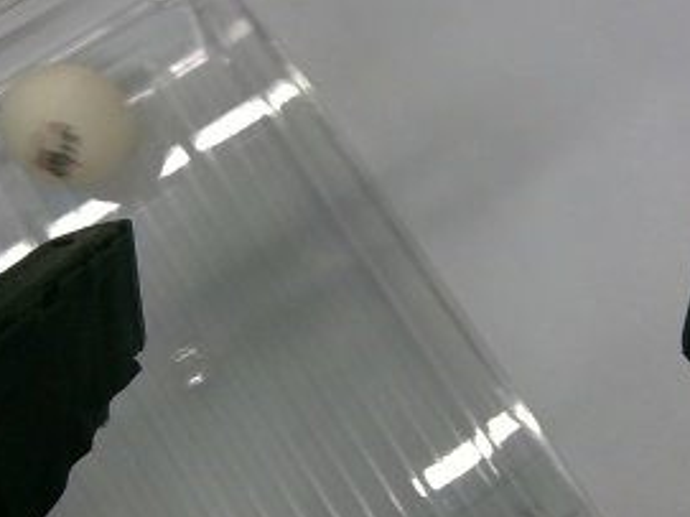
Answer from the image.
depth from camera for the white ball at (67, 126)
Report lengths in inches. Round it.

7 inches

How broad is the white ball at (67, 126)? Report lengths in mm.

43 millimeters

